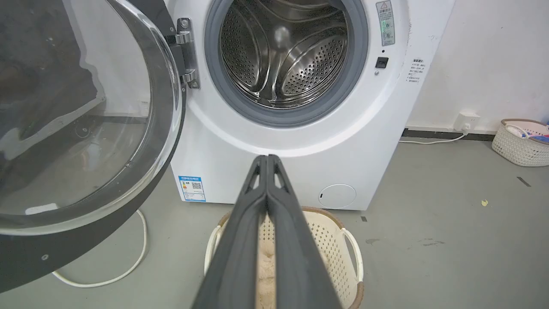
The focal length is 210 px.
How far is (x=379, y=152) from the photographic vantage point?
0.544m

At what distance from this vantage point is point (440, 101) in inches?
39.73

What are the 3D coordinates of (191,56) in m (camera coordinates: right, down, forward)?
(-0.171, -0.197, 0.440)

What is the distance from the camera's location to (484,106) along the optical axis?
3.302 ft

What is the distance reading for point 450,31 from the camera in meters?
0.828

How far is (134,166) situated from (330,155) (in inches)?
17.10

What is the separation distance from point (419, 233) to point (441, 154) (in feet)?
1.837

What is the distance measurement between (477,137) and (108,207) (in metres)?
1.591

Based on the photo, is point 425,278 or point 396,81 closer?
point 396,81

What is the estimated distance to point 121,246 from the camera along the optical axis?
581 mm

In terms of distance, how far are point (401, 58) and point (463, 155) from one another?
36.13 inches

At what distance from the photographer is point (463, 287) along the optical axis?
0.515m

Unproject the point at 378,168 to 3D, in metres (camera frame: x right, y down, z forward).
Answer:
(0.293, 0.054, 0.575)

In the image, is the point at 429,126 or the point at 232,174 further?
the point at 429,126

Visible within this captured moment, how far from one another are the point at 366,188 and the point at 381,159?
112 millimetres

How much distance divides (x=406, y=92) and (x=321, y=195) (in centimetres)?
36.2

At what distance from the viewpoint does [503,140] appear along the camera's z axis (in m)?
0.984

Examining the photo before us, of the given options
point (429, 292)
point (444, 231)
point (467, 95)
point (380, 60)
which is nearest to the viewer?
point (380, 60)

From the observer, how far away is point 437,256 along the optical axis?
58.6 cm

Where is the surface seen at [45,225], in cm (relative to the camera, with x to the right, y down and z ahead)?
(-23.1, 7.7, 20.0)

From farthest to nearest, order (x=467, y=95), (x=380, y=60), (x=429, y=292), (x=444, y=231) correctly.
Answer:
(x=467, y=95) > (x=444, y=231) > (x=429, y=292) > (x=380, y=60)

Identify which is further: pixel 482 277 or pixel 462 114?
pixel 462 114

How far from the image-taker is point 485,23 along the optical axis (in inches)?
31.57
